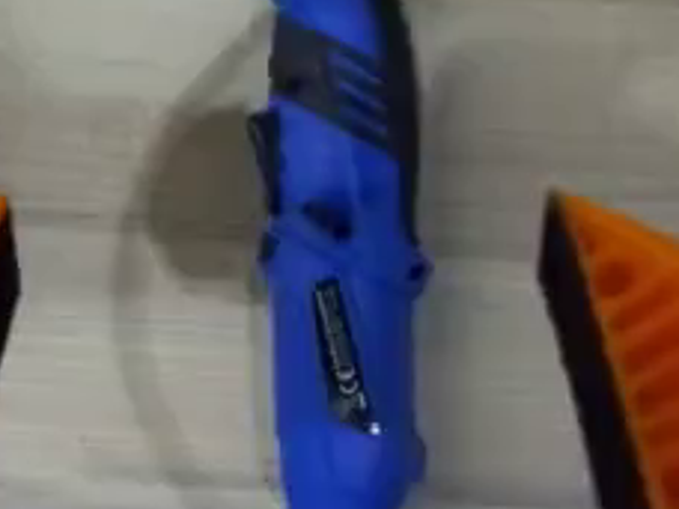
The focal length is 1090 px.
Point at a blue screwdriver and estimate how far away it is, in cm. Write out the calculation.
Position in the image: (338, 272)
Opposite edges: (266, 281), (424, 275)
Size in pixels = √((424 - 266)² + (281 - 275)²) = 158 px
True size ≈ 5.1 cm
Depth = focal length × true size / size in pixels = 1090 × 5.1 / 158 = 35.2 cm
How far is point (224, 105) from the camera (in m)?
0.38
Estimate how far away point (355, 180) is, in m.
0.34
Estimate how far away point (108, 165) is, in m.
0.38
